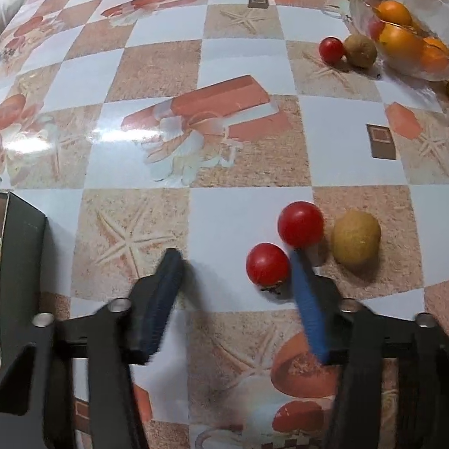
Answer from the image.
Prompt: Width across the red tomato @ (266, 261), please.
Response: 1.9 centimeters

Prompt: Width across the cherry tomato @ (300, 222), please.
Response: 2.1 centimeters

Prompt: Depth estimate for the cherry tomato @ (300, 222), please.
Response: 11.2 centimeters

